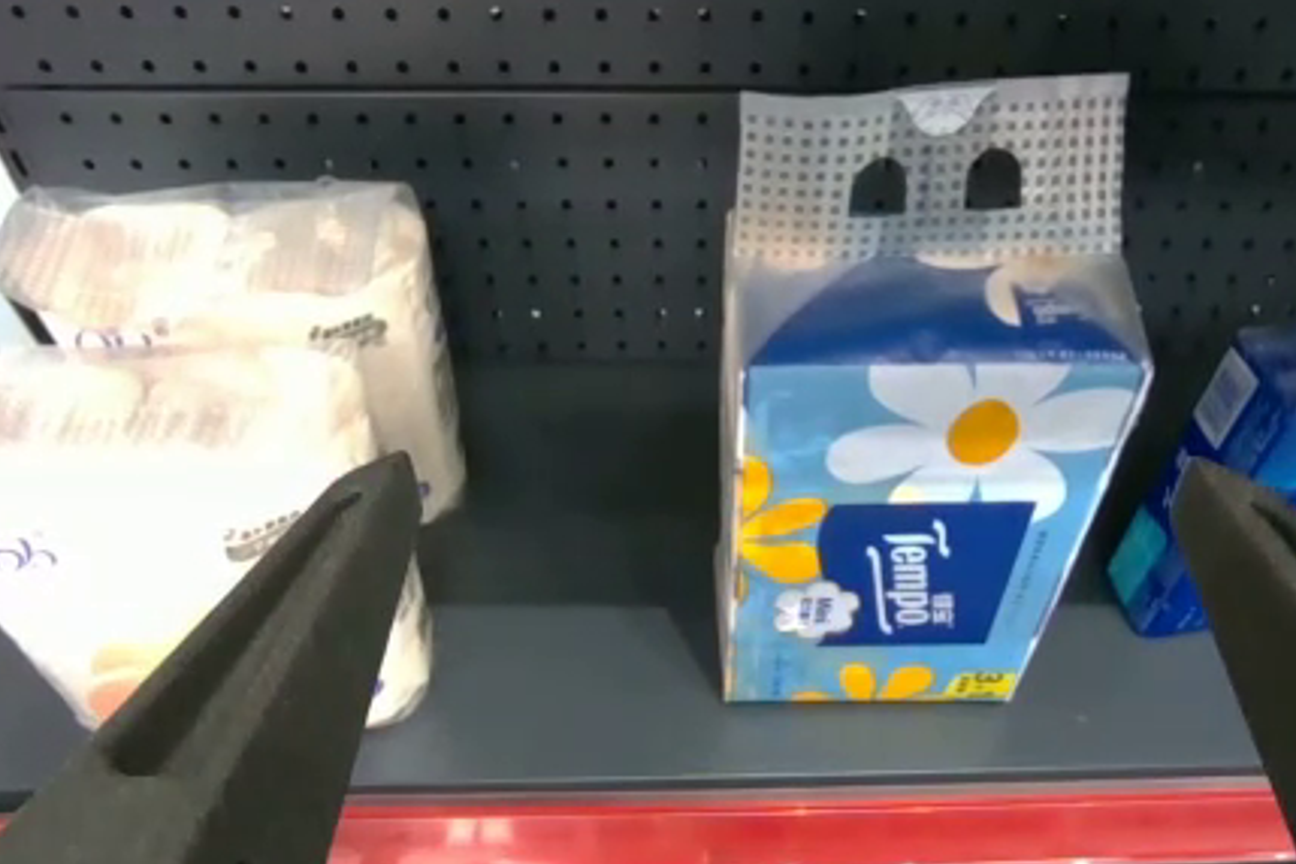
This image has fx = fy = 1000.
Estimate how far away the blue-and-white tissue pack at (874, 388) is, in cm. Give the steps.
Physical size ≈ 13.8 cm
Opposite edges: (723, 388), (1146, 388)
Apparent size = 1146 − 723 = 423 px
Distance = focal length × physical size / apparent size = 1000 × 13.8 / 423 = 32.6 cm
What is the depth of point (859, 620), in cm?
41.1
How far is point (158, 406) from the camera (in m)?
0.357
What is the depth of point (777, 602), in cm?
39.8
